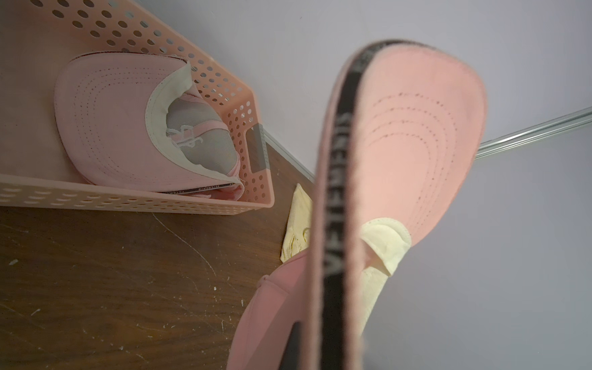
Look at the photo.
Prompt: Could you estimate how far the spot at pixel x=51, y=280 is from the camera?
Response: 20.9 centimetres or so.

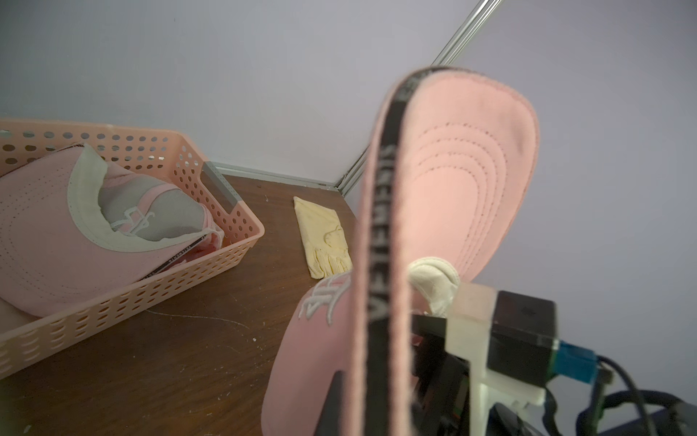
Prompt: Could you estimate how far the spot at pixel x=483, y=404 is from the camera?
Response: 13.2 centimetres or so.

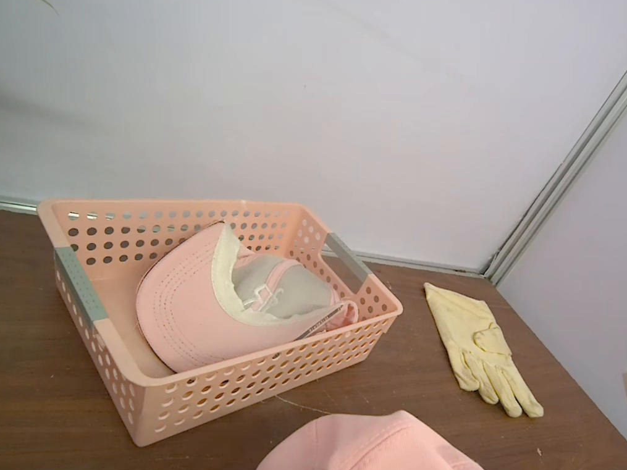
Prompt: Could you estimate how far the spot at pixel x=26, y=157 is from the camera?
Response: 50.4 centimetres or so.

